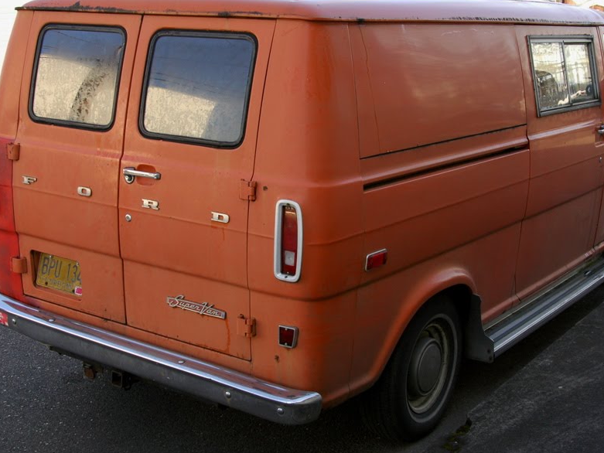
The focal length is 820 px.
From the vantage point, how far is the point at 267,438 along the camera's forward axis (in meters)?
4.33

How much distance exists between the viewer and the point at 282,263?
3.45 m

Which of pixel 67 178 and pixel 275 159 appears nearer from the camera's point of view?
pixel 275 159

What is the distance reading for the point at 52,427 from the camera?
14.5ft

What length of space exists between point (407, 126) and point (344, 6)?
24.5 inches

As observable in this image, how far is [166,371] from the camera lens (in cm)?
375

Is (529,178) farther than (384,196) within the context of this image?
Yes

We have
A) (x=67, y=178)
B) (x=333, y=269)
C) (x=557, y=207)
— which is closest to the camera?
(x=333, y=269)

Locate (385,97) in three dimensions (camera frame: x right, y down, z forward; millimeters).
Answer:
(373, -579, 3673)

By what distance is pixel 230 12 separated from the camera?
358 cm

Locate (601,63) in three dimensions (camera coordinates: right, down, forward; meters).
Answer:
(2.13, -1.16, 5.82)

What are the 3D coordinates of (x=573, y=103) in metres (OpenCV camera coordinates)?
(1.78, -0.80, 5.36)

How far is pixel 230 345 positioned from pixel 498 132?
1896 mm

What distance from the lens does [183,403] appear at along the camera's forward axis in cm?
473

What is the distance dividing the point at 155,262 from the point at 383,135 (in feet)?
3.98

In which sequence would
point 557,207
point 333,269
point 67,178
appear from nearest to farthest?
point 333,269 → point 67,178 → point 557,207

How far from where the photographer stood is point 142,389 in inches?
193

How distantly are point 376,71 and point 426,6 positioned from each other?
648 mm

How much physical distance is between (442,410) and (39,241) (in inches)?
91.4

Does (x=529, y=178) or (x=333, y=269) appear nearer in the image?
(x=333, y=269)

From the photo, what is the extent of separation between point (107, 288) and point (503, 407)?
87.8 inches

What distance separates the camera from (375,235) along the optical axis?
11.9 ft

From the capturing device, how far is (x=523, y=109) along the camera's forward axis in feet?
15.5
